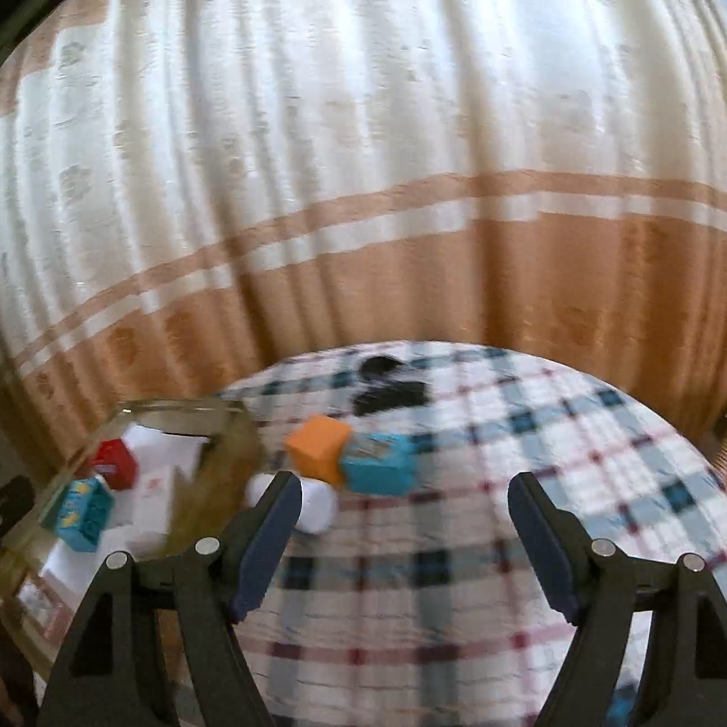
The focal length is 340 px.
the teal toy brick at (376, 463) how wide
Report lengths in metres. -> 0.049 m
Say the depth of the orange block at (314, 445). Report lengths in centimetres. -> 22.8 cm
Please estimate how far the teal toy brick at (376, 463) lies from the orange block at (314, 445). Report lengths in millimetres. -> 46 mm
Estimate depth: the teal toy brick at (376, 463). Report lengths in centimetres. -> 21.6 cm
